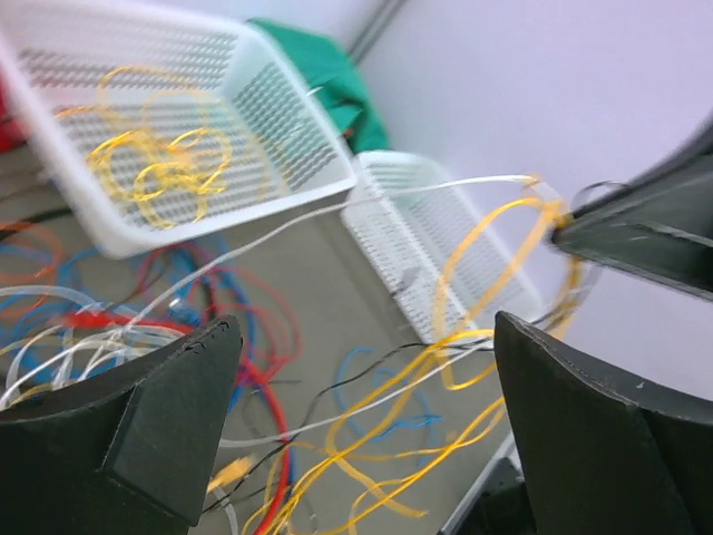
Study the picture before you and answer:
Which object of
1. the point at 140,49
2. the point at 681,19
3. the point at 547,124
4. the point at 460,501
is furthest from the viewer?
the point at 547,124

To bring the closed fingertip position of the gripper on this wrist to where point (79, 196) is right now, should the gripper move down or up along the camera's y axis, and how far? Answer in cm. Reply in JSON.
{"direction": "up", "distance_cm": 8.1}

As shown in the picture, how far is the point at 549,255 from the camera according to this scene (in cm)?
74.0

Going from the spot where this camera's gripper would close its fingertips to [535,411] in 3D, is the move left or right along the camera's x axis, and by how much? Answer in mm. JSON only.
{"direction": "right", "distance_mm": 43}

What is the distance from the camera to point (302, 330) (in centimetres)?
51.8

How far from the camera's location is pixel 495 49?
729 mm

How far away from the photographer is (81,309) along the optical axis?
1.203 feet

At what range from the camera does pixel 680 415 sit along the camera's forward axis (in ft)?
0.208

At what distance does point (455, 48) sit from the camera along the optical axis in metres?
0.767

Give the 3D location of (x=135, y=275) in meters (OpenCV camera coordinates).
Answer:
(-0.222, 0.007, 0.423)

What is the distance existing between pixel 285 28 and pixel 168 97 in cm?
25.4

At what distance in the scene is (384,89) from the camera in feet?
2.831

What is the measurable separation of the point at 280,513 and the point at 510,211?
0.600 metres

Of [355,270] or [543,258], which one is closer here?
[355,270]

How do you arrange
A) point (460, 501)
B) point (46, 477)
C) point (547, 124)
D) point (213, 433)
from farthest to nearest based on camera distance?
point (547, 124) > point (460, 501) > point (213, 433) > point (46, 477)

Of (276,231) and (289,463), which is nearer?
(289,463)

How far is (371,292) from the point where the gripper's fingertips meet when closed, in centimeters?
49.5

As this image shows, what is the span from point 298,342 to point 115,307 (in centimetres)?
19.3

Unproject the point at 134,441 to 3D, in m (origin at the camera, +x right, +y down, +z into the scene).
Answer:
(-0.044, 0.033, 0.083)

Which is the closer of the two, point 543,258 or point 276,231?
point 276,231

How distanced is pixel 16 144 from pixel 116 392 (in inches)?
18.23

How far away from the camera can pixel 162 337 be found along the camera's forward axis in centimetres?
39.5

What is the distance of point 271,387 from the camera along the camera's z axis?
448 mm

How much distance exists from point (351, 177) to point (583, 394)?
0.520m

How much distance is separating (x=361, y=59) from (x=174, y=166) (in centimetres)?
52.5

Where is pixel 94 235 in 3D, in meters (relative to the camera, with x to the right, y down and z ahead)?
(-0.248, -0.030, 0.399)

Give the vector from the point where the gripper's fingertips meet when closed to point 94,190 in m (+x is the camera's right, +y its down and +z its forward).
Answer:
(-0.203, -0.078, 0.175)
